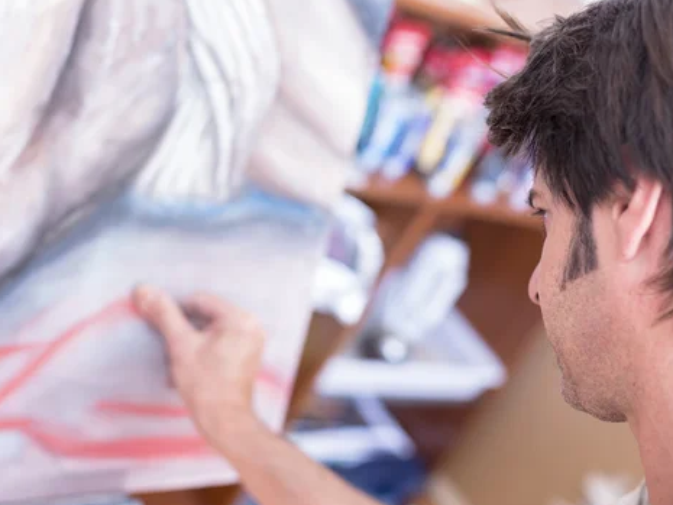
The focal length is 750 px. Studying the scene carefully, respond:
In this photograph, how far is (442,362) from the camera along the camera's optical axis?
1.75 meters

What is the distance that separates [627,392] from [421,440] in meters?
1.37

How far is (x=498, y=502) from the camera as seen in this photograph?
2053 mm

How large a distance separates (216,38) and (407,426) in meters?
1.45

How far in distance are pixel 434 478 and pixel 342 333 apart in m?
0.97

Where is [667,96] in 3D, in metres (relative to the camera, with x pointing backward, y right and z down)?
(-0.68, 0.30, -0.14)

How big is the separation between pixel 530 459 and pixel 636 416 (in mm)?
1302

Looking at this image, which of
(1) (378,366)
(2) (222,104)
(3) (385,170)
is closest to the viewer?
(2) (222,104)

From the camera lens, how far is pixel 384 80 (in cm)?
125

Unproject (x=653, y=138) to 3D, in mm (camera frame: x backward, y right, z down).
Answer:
(-686, 286, -103)

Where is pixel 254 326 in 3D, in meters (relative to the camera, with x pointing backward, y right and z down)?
(-1.02, -0.11, 0.10)

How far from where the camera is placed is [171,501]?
1.55 metres

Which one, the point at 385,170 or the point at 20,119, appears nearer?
the point at 20,119

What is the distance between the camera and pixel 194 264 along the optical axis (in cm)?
95

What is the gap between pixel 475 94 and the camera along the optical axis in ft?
4.33

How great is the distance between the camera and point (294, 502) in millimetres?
918

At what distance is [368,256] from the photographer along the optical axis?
4.61 feet

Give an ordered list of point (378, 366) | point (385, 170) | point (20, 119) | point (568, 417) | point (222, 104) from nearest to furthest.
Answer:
point (20, 119) < point (222, 104) < point (385, 170) < point (378, 366) < point (568, 417)

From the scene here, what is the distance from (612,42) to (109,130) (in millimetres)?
521

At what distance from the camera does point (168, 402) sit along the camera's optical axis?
3.31 ft

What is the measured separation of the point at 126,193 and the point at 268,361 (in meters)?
0.33

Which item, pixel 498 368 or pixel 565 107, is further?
pixel 498 368
